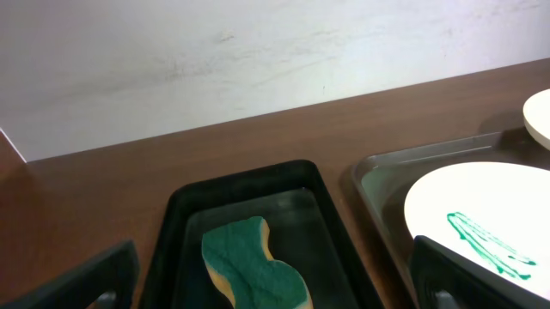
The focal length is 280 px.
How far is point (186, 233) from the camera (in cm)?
33.6
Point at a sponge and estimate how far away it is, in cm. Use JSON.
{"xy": [253, 266], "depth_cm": 24.8}
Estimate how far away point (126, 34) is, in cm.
53.1
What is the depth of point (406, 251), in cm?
26.2
